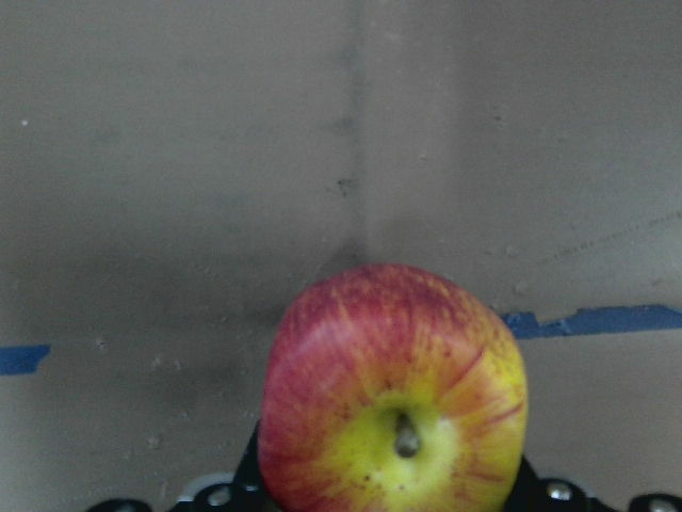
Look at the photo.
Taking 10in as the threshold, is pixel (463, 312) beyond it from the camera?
No.

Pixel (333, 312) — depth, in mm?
116mm.

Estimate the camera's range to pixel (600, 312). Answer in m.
0.178m.

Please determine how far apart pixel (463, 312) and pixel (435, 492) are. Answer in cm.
4.2cm.

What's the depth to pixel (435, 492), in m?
0.113m.

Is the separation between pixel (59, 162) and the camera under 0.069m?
No.

